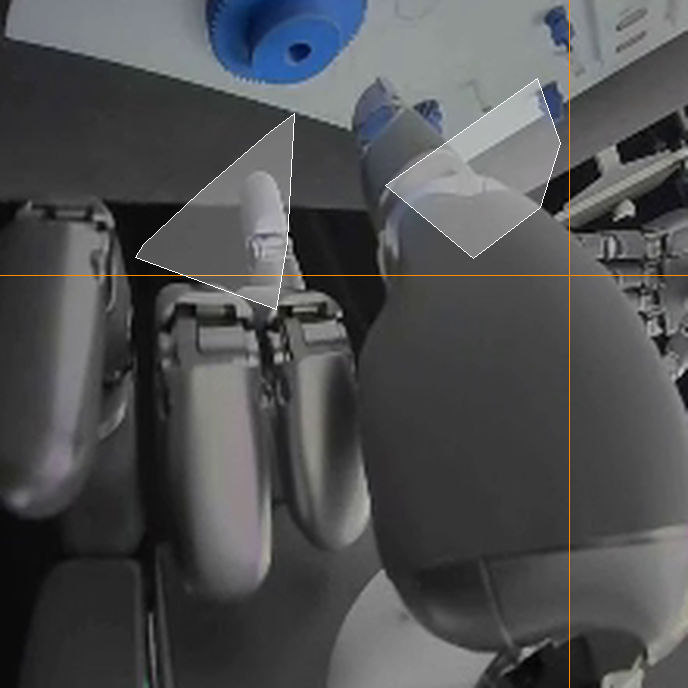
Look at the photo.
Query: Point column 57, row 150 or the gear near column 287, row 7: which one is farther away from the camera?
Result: Point column 57, row 150, I'd say.
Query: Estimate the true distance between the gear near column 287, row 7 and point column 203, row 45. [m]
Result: The distance is about 0.045 meters.
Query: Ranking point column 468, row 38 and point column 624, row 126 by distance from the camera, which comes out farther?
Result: Point column 624, row 126, by depth.
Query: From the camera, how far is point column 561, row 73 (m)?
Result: The depth is 0.266 meters.
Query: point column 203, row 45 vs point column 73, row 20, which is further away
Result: That would be point column 203, row 45.
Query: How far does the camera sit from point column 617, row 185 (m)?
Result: Maybe 1.364 meters.
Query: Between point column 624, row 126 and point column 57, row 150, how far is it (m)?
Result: My estimate is 0.669 meters.
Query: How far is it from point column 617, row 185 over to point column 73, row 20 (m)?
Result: They're about 1.756 meters apart.
